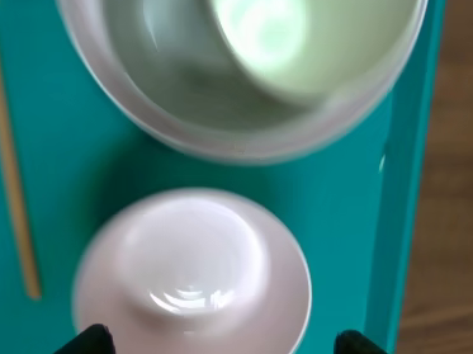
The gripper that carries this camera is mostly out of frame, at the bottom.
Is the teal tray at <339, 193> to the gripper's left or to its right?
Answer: right
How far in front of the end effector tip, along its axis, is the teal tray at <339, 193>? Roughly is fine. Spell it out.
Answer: sixteen centimetres
